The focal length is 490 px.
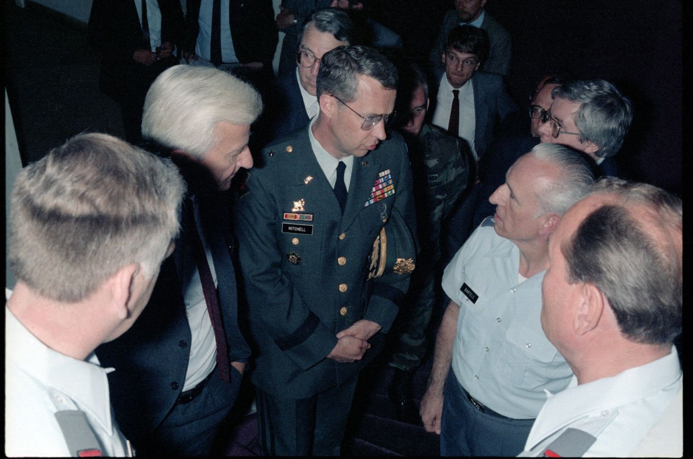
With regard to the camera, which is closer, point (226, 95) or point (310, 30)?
point (226, 95)

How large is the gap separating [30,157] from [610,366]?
64.2 inches

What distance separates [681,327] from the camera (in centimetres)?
111

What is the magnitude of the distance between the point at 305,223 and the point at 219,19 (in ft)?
3.86

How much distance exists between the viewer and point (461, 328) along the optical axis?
66.7 inches

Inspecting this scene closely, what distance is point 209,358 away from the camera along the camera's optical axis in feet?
5.18

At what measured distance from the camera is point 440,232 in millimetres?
3028

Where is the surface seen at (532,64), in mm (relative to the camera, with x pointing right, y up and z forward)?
(1270, 1130, 3386)

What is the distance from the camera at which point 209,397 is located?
1.62 metres

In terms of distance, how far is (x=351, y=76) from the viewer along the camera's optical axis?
1731 millimetres

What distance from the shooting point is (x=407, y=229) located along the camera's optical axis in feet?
6.45

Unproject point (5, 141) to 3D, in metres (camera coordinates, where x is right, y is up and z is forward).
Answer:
(-0.87, 0.23, 1.27)

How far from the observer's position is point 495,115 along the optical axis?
297cm

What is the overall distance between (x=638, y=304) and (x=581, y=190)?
1.71 feet

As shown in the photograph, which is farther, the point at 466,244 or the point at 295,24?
the point at 295,24

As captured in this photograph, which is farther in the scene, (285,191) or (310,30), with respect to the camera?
(310,30)

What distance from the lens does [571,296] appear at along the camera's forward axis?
1.15m

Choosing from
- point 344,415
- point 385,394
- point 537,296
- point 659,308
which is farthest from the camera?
point 385,394

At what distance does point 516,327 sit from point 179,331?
101cm

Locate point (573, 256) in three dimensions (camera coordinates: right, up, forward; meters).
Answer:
(0.52, -0.06, 1.14)

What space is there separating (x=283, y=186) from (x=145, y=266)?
777 millimetres

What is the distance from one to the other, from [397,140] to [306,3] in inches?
59.6

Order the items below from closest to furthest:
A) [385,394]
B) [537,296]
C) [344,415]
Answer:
1. [537,296]
2. [344,415]
3. [385,394]
